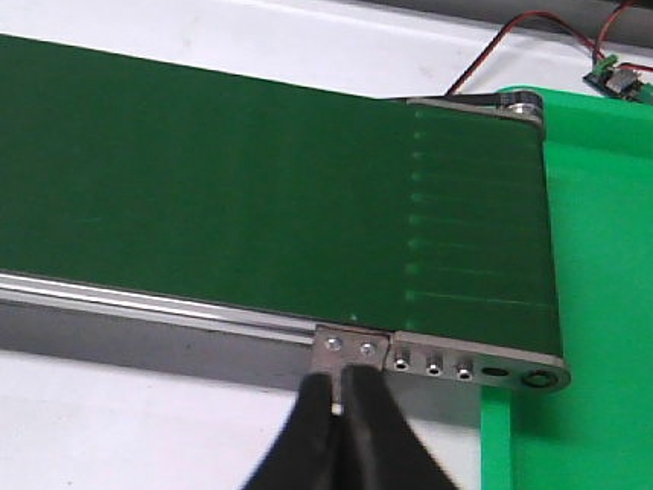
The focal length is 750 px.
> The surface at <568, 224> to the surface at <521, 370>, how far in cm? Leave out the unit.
16.1
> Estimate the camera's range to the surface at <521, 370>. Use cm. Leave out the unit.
32.7
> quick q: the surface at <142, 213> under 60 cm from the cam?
yes
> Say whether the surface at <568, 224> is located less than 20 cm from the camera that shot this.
no
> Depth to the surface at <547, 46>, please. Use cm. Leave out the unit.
56.8
